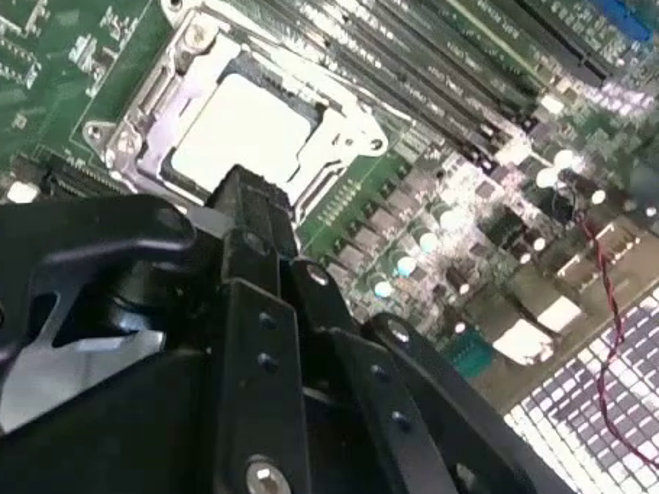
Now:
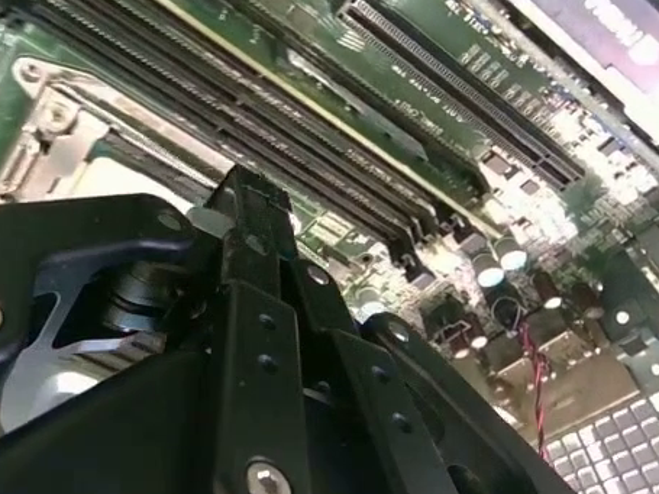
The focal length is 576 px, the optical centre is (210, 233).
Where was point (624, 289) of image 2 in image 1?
[651, 181]
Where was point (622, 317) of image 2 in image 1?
[650, 212]
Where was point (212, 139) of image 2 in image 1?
[322, 59]
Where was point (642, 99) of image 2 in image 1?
out of view
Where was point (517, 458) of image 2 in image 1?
on the gripper
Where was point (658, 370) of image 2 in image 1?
out of view
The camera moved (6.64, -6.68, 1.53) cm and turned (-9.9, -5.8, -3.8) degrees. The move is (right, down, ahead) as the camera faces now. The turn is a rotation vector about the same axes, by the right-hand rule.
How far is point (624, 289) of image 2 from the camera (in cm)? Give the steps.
In image 1: (651, 181)
Lens distortion: too large to triangulate
Depth ~ 19.5 cm
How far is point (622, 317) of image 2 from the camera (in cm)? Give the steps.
In image 1: (650, 212)
Lens distortion: too large to triangulate
Depth ~ 19.7 cm
